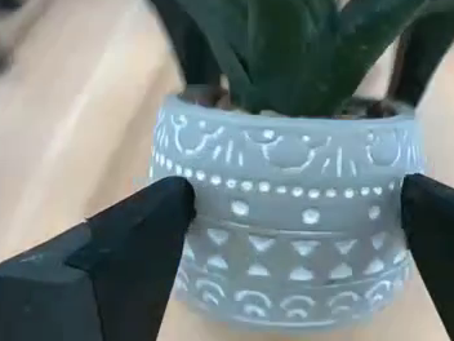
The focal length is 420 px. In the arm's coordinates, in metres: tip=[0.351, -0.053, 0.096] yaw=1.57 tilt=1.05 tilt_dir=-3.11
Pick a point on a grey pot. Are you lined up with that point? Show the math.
Grey pot: at (296, 260)
Going straight down, the gripper lands at: (291, 197)
Gap right in the image ≈ 0.000 m
Gap up in the image ≈ -0.016 m
Image right, in the arm's axes = (cos(yaw), sin(yaw)) = (cos(1.57), sin(1.57)) = (0.001, 1.000)
Image up, in the arm's axes = (-sin(yaw), cos(yaw)) = (-1.000, 0.001)
Move = gap right * image right + gap up * image up = 0.000 * (0.001, 1.000) + (-0.016) * (-1.000, 0.001) = (0.016, 0.000) m
Target = tip + move = (0.351, -0.053) + (0.016, 0.000) = (0.367, -0.053) m
Distance to move = sqrt(0.016^2 + 0.000^2) = 0.016 m
Lined up (within 0.02 m)? 0.016 < 0.02, so yes
